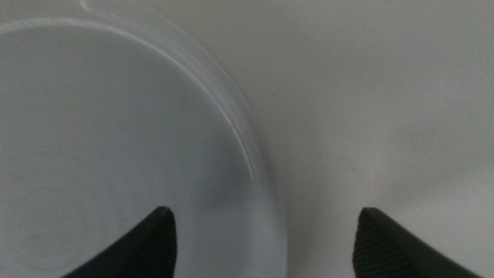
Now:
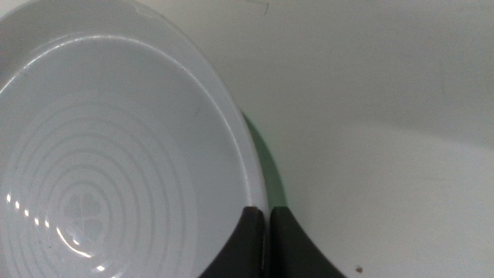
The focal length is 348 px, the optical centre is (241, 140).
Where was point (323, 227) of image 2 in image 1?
out of view
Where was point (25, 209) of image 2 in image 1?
out of view
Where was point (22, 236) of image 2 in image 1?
out of view
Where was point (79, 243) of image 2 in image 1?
out of view
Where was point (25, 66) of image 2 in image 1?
out of view
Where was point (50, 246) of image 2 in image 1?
out of view
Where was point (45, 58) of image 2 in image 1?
out of view
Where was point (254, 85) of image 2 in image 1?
out of view
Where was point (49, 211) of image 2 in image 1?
out of view
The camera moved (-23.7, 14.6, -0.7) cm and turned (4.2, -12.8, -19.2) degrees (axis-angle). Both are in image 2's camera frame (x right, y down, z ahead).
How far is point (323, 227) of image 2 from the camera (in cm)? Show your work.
Same point in image 1: out of view, so can't triangulate
Depth ≈ 17.2 cm
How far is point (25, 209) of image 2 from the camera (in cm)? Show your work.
Same point in image 1: out of view, so can't triangulate
Depth ≈ 18.3 cm
